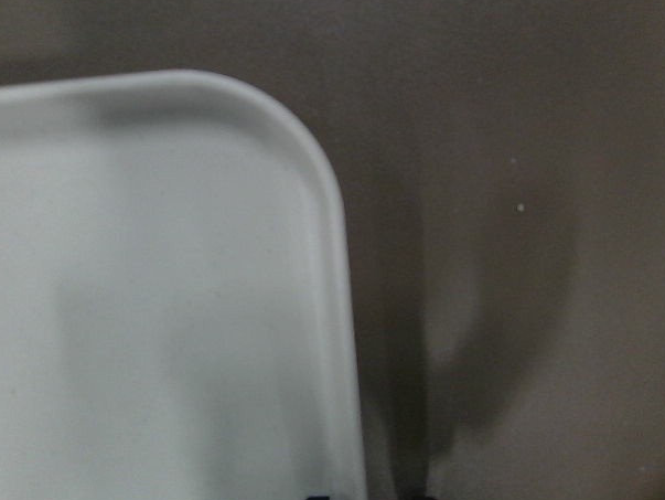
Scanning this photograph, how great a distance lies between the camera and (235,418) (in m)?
0.14

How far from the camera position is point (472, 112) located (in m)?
0.12

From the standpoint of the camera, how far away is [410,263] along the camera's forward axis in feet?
0.44

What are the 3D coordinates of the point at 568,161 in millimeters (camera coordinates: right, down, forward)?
(59, -22, 128)

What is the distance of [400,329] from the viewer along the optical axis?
13.9 centimetres

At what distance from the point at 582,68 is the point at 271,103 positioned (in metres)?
0.07

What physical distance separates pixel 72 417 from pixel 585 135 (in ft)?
0.51

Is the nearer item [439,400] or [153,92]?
[153,92]

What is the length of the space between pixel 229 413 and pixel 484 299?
0.08 metres

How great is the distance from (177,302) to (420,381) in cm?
7.1

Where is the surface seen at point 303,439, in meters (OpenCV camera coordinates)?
(-0.008, 0.055, 0.148)

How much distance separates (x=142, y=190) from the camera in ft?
0.41

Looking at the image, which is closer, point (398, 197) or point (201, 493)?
point (398, 197)

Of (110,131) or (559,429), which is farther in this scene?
(559,429)

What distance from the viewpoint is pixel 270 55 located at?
0.12 metres

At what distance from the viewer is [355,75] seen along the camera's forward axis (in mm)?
119

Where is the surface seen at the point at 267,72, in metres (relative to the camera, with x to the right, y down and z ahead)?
(-0.015, -0.041, 0.118)

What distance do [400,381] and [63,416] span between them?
9.5 centimetres

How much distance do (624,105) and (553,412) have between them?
0.284 feet

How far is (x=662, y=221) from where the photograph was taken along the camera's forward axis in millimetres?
133

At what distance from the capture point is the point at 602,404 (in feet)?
0.49
